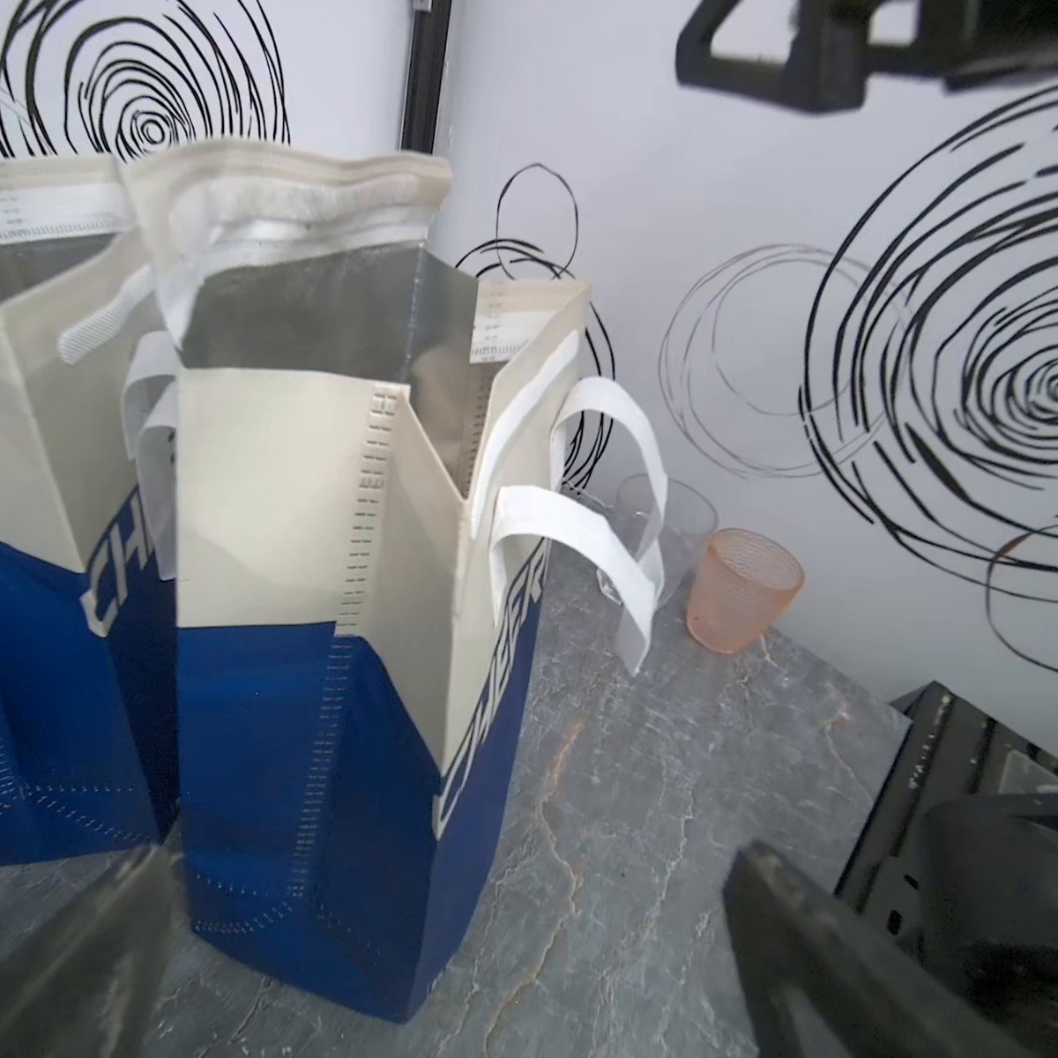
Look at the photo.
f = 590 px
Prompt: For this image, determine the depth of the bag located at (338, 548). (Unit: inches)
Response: roughly 6.7 inches

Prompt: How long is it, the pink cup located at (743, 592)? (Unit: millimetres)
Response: roughly 97 millimetres

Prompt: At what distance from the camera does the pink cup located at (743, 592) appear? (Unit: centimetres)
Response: roughly 45.4 centimetres

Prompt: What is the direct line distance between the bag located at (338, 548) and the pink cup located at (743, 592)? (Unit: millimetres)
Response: roughly 388 millimetres

